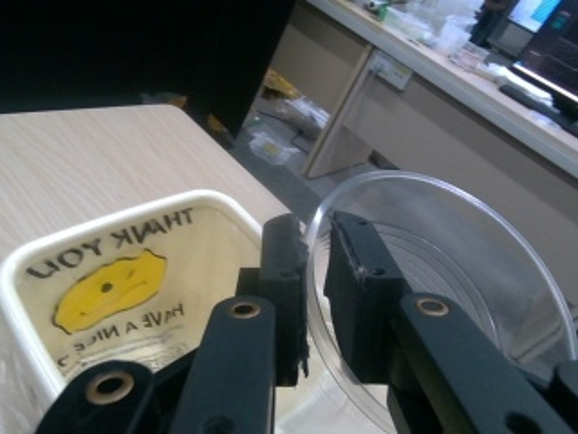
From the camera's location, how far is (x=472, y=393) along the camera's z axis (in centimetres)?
5.1

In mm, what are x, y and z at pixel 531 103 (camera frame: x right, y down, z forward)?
(889, -414, 1457)

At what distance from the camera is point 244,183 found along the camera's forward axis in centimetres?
56.6

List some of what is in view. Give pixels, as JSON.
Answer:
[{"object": "clear round plastic lid", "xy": [438, 272]}]

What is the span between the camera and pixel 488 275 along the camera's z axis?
0.164m

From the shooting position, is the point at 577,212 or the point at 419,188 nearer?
the point at 419,188

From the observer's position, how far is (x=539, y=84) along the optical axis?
1.586 meters

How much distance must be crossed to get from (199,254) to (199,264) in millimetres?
10

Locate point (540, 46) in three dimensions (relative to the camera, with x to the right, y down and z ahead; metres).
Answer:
(0.985, -0.669, 1.556)

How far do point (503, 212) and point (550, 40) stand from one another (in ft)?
2.333

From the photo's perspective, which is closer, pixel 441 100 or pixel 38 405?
pixel 38 405

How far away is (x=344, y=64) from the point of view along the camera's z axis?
162.0 centimetres

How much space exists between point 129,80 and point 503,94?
128.8 centimetres

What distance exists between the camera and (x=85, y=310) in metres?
0.262

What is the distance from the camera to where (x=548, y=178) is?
1.315m

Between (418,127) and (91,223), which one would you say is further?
(418,127)

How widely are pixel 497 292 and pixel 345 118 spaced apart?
5.231 ft

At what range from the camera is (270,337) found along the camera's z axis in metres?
0.063
